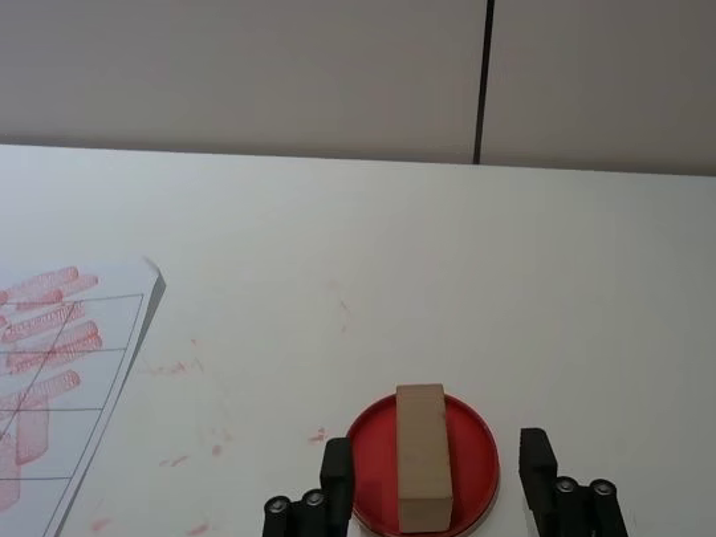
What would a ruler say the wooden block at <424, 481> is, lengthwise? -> Approx. 5.3 cm
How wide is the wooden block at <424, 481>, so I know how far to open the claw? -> Approx. 1.8 cm
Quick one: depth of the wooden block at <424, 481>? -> Approx. 18.0 cm
